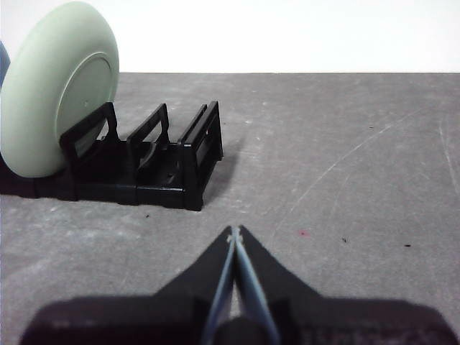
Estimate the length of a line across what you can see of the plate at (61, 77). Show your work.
True size ~ 17.2 cm
Opposite edges: (3, 158), (105, 21)
Size in pixels = sqrt((105 - 3)**2 + (158 - 21)**2) = 171 px
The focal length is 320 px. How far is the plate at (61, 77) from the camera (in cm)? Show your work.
Distance = focal length * true size / size in pixels = 320 * 17.2 / 171 = 32.2 cm
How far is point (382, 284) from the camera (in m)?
0.255
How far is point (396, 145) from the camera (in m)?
0.436
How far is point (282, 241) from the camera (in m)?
0.298
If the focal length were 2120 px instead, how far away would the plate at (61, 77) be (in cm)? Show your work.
Distance = focal length * true size / size in pixels = 2120 * 17.2 / 171 = 213.2 cm
